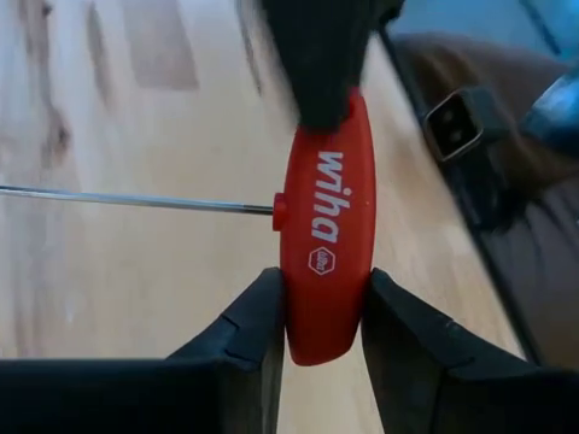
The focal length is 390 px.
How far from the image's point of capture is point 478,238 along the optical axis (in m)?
0.318

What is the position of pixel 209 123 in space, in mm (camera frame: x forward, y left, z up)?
(273, 57, 65)

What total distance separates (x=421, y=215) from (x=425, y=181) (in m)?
0.033

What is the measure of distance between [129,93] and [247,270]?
0.144 m

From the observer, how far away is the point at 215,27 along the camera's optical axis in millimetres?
313

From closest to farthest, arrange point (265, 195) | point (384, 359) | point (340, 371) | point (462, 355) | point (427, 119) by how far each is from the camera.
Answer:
point (462, 355), point (384, 359), point (340, 371), point (265, 195), point (427, 119)

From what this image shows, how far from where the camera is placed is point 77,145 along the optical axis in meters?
0.233

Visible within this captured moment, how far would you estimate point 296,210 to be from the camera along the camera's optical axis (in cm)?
10.0

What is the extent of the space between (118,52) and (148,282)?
0.168m

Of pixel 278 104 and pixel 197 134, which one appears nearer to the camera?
pixel 197 134

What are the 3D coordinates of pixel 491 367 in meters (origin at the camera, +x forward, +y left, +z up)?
(0.057, -0.029, -0.022)

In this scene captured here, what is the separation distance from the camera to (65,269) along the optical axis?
203 mm

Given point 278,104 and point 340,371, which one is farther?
point 278,104

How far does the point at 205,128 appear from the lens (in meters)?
0.270

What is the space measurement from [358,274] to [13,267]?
18.7cm

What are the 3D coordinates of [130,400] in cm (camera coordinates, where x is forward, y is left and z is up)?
(3.5, 1.5, -1.7)

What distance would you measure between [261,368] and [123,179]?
202 mm

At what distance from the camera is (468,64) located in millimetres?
567

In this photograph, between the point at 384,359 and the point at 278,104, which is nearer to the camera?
the point at 384,359

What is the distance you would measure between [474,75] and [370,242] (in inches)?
21.86

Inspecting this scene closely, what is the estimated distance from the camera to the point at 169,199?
0.236 meters

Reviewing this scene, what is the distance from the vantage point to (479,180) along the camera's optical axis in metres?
0.344

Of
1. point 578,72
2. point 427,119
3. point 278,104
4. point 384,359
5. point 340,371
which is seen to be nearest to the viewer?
point 384,359
